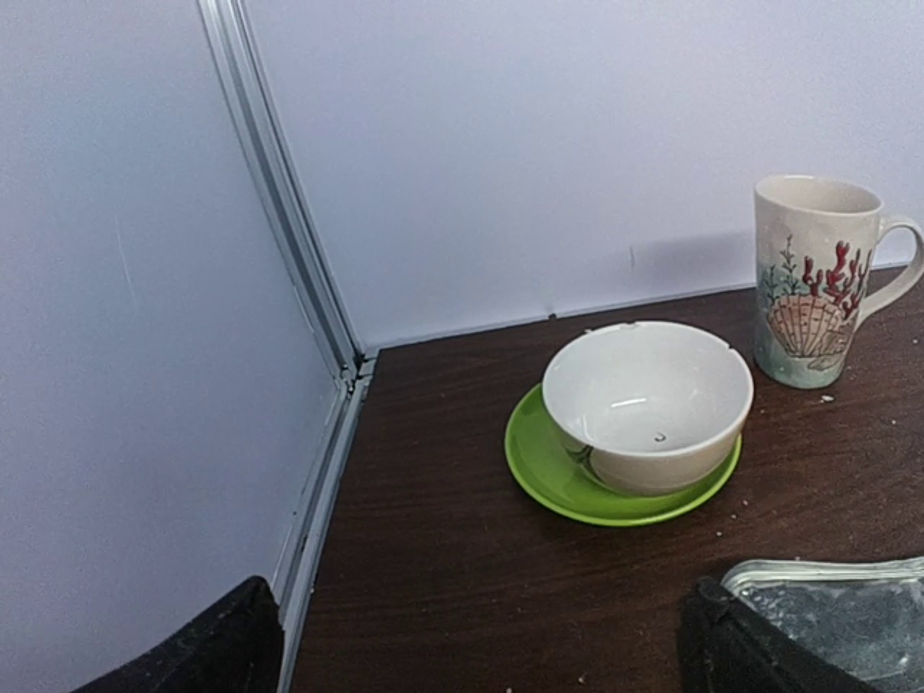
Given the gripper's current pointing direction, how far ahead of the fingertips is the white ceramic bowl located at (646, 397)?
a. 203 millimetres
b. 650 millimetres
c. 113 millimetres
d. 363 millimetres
a
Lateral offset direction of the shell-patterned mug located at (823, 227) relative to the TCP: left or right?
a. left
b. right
b
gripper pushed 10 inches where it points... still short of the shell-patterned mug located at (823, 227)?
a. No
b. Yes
a
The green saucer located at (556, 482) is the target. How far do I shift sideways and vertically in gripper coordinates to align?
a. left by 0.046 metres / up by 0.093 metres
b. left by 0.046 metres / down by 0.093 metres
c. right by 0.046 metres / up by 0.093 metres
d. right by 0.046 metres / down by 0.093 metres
d
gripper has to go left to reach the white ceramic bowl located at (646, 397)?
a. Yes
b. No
b
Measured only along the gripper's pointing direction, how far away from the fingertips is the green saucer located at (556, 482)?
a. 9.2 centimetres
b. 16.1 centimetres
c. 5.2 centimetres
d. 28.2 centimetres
b
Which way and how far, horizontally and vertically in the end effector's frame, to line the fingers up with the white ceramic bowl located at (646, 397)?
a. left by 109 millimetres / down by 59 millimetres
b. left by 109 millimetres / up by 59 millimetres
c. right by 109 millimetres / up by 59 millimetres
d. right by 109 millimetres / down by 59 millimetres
d
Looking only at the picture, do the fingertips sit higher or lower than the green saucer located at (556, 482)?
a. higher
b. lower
b
